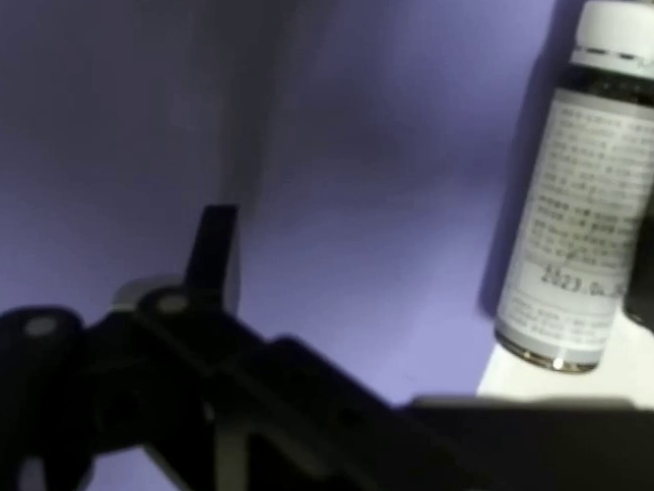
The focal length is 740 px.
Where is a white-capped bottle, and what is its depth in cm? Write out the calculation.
Pixel: (585, 212)
Edges: (541, 366), (642, 3)
Span in the image = √((642 - 541)² + (366 - 3)²) = 377 px
True span ≈ 8.1 cm
Distance from the camera = focal length × true span / span in the image = 740 × 8.1 / 377 = 15.9 cm
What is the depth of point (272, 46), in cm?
16.5
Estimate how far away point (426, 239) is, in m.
0.18
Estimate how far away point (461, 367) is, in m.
0.18
